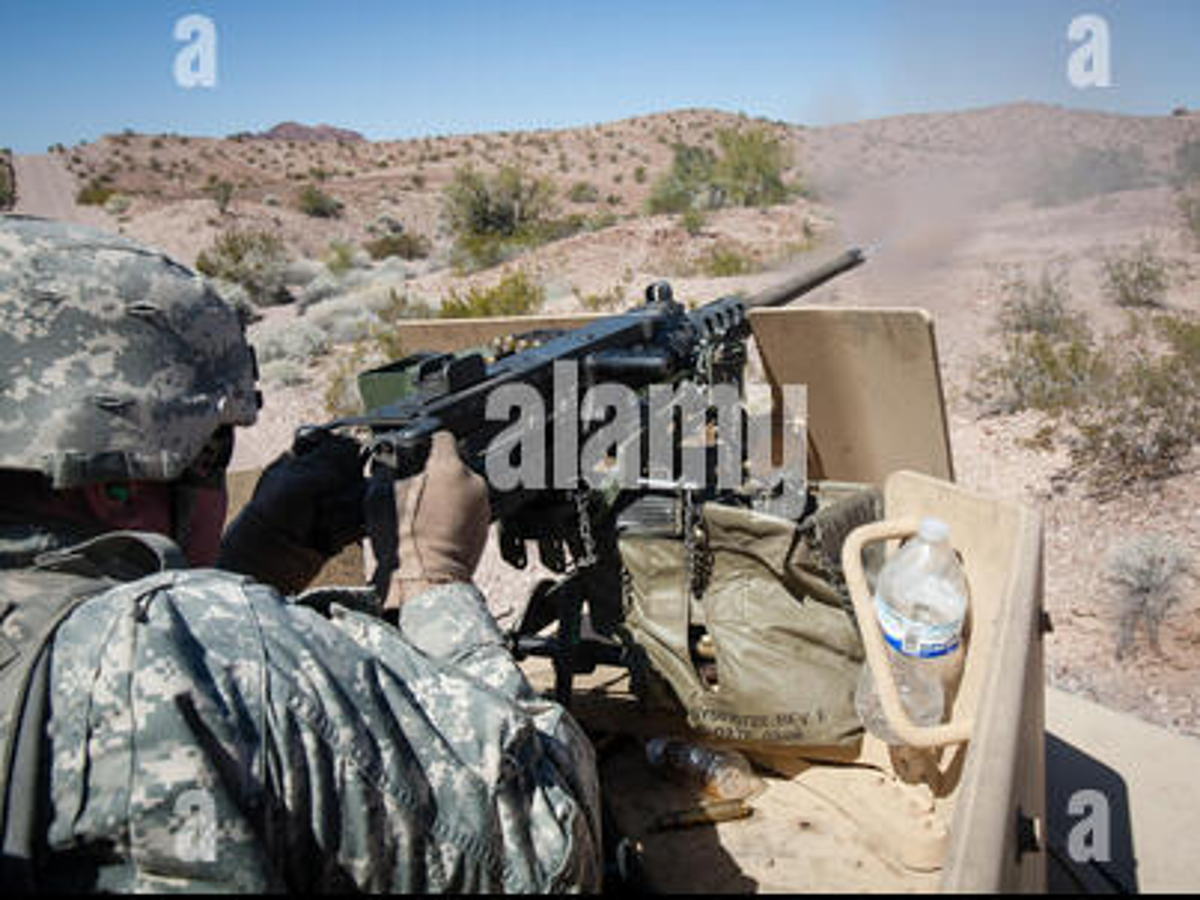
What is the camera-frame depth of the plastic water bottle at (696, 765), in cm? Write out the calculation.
Edge pixels: (645, 755), (762, 784)
Real size parallel to the image plane ≈ 33.2 cm
Size in pixels = √((762 − 645)² + (784 − 755)²) = 121 px
Focal length ≈ 840 px
Distance from the camera = focal length × real size / size in pixels = 840 × 33.2 / 121 = 230.5 cm
